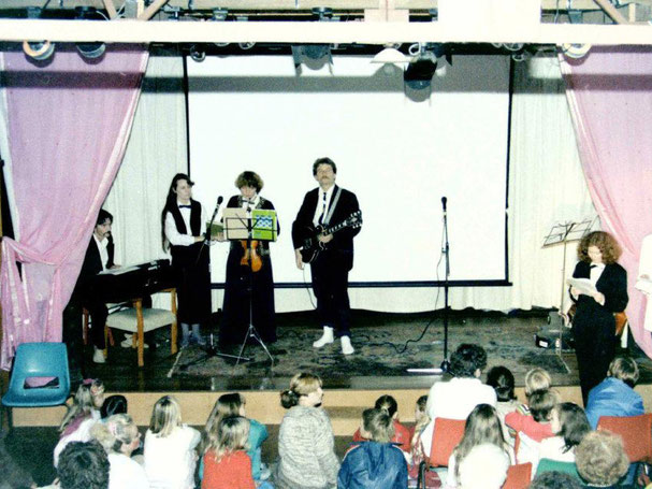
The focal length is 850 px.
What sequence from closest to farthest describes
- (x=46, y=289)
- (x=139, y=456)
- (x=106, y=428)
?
(x=106, y=428) → (x=139, y=456) → (x=46, y=289)

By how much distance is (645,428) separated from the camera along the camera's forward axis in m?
4.60

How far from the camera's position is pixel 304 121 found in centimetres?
854

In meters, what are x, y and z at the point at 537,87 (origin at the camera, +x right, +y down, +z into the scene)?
(2.17, -1.61, 8.74)

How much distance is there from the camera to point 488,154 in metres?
8.71

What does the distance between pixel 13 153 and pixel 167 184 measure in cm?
242

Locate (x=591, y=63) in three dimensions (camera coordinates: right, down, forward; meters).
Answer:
(1.95, -1.32, 6.24)

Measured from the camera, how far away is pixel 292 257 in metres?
8.67

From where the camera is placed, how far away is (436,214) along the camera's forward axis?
8735 mm

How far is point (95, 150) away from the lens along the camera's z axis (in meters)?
6.29

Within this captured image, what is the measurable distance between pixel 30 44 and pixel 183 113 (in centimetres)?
293

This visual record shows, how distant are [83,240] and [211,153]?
93.8 inches

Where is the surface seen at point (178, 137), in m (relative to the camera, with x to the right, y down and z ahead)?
(-1.47, -1.07, 8.51)

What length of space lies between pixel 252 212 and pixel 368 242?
2.18 m

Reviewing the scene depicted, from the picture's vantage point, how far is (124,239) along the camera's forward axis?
8.63 m

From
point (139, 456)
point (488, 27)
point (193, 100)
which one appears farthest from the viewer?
point (193, 100)

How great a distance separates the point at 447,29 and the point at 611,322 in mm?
4056

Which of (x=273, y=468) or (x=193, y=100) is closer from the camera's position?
(x=273, y=468)

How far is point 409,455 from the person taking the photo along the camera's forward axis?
5044 millimetres

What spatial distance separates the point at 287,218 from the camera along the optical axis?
28.2 ft

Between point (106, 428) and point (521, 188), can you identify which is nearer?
point (106, 428)

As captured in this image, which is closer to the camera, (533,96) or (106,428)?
(106,428)

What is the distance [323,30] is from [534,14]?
621mm
